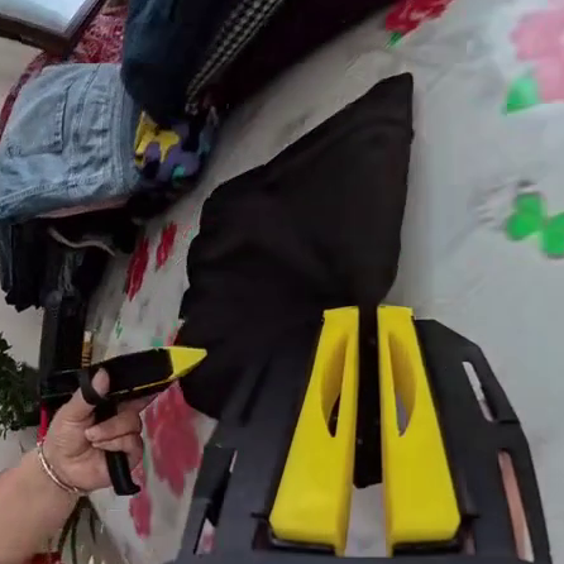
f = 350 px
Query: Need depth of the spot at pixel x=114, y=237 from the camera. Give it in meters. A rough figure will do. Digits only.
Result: 0.77
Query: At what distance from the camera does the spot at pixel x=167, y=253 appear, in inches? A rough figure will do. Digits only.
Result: 22
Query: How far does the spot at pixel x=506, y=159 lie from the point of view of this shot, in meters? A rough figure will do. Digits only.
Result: 0.17
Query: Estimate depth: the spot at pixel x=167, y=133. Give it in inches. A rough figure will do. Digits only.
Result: 18
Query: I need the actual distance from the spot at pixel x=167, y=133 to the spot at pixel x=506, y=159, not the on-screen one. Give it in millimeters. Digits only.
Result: 422
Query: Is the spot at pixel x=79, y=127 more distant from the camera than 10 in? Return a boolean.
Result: true
